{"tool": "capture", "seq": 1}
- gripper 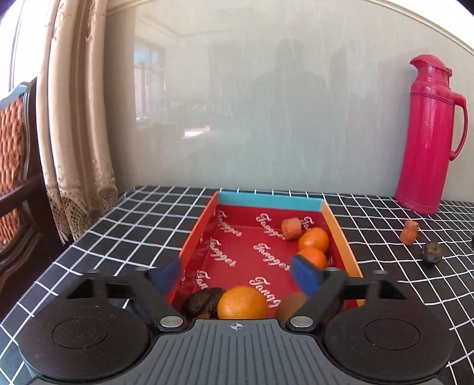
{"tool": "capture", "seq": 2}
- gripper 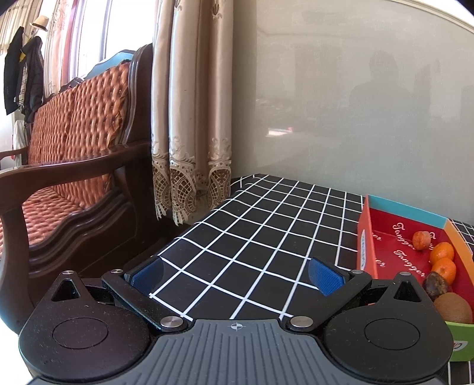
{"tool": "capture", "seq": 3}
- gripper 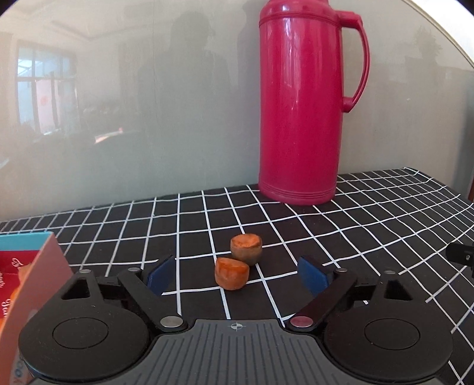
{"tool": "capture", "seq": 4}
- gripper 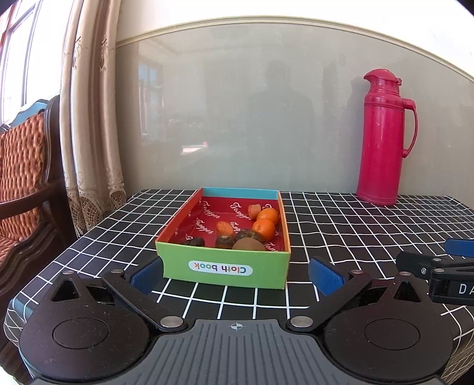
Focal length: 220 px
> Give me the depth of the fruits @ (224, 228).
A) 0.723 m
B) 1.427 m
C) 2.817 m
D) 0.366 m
D
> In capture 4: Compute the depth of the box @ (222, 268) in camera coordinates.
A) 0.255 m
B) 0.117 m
A
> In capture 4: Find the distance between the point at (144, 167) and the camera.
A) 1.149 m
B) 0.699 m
B
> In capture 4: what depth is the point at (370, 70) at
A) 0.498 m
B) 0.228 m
A
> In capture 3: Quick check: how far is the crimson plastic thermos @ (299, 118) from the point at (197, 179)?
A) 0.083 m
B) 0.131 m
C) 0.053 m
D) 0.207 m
D
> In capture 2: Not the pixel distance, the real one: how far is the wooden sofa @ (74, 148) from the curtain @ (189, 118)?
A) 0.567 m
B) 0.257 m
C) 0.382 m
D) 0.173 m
A
